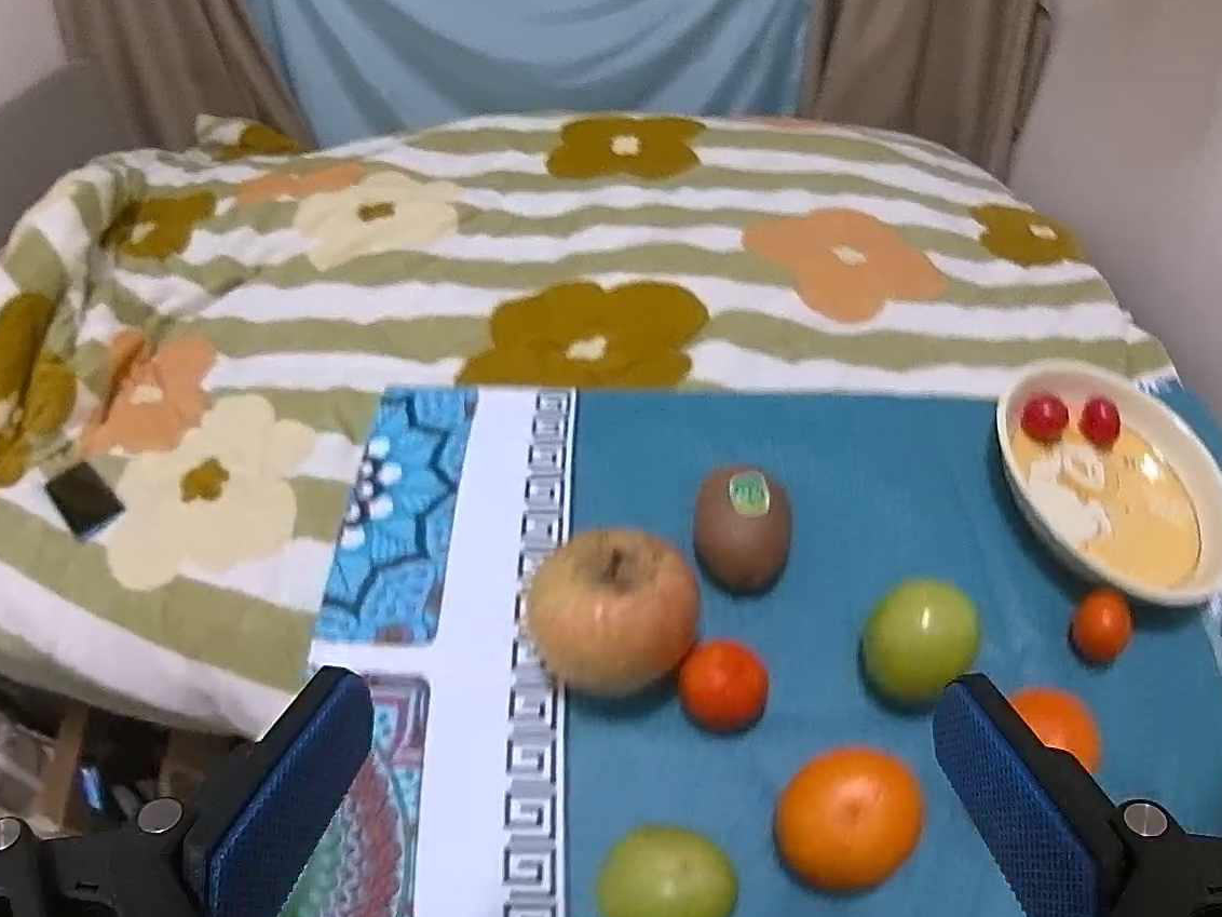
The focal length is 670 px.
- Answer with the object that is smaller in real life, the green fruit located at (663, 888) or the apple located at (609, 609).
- the green fruit
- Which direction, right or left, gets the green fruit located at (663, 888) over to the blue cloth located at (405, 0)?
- left
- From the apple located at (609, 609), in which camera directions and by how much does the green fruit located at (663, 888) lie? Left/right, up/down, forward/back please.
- right by 21 mm, down by 91 mm, back by 55 mm
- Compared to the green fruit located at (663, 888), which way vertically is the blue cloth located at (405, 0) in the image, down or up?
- up
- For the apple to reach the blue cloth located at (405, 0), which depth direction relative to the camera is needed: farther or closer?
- farther
